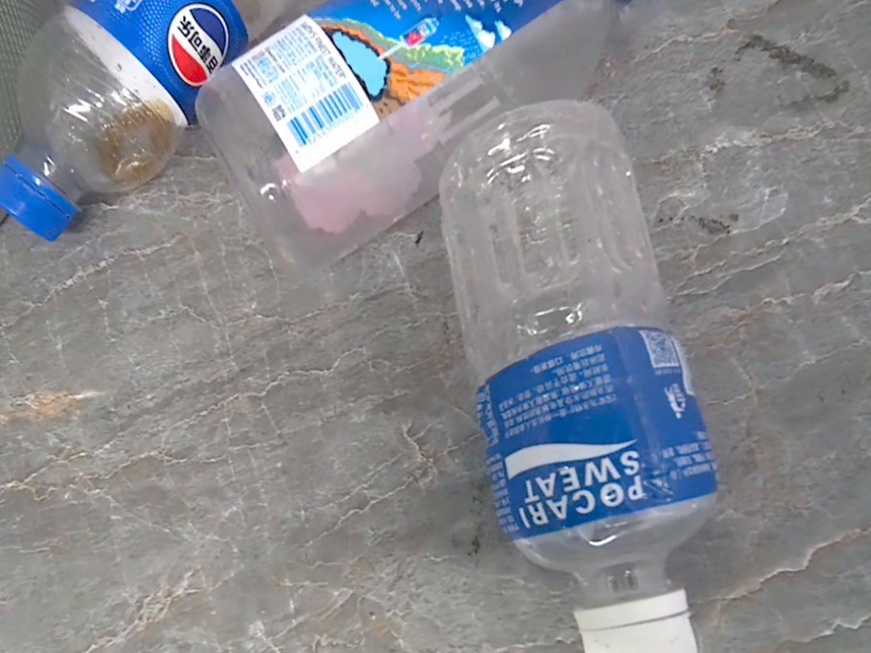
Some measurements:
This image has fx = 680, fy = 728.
Question: Calling sorted(objects, key=lambda o: o.y) on pixel coordinates with y pointing down, which is first, the blue Pocari Sweat label at (592,418) or the Artesian bottle at (470,29)?
Answer: The Artesian bottle.

Question: Cropping in from just one edge, from which edge, top or bottom, would the Artesian bottle at (470,29) survive longer than the blue Pocari Sweat label at (592,418)?
Answer: Bottom.

